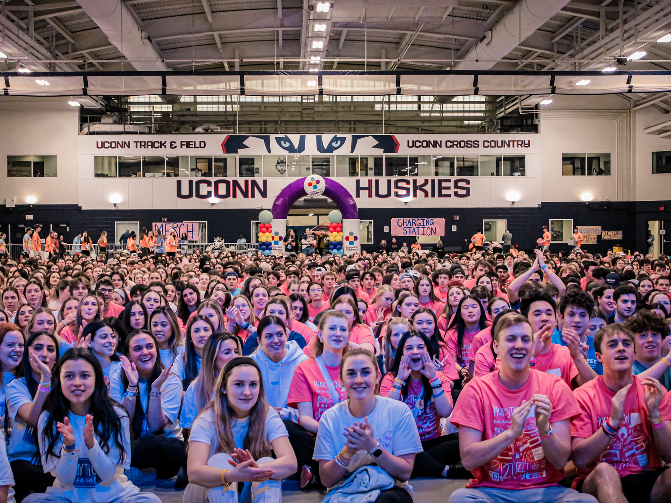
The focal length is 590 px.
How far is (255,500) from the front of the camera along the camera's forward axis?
354 cm

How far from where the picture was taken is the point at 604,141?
29691 mm

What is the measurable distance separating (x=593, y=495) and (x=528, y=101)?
24284 mm

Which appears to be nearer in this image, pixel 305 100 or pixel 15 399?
pixel 15 399

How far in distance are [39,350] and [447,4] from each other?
42.0 ft

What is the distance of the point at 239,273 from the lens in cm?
1242

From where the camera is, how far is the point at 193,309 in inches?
323

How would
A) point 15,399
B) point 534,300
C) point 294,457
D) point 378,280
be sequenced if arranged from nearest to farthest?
1. point 294,457
2. point 15,399
3. point 534,300
4. point 378,280

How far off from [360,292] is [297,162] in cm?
2025

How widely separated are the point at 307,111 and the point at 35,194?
46.2ft

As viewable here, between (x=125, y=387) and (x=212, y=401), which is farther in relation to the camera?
(x=125, y=387)

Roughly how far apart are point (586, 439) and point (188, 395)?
2.86 m

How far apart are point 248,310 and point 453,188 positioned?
2383 centimetres

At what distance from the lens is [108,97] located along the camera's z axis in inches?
1185

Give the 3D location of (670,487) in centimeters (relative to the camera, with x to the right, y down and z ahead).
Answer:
(202, 142, 363)

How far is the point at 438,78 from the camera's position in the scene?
57.0 ft

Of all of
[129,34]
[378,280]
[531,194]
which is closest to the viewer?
[378,280]

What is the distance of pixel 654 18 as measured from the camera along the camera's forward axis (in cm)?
1633

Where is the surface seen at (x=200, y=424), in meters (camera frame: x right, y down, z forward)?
(-0.81, 1.04, 3.57)

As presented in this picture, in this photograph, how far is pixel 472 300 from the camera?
6.45 meters

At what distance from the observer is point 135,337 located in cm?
492

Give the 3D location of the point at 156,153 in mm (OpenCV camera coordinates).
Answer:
(-8691, -4745, 28783)

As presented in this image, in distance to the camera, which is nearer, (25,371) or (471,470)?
(471,470)
